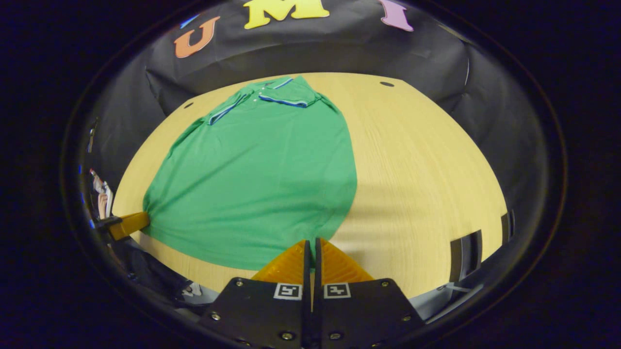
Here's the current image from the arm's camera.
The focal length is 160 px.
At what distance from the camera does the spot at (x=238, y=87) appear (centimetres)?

I'd estimate 50.2 centimetres.

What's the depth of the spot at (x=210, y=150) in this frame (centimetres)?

I'd say 24.4 centimetres.

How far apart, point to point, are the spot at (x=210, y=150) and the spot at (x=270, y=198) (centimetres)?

17.7 centimetres or so.

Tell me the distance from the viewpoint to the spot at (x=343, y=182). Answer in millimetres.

188 millimetres, roughly.

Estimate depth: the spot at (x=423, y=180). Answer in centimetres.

18.3 centimetres.

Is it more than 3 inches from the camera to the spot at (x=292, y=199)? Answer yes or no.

Yes

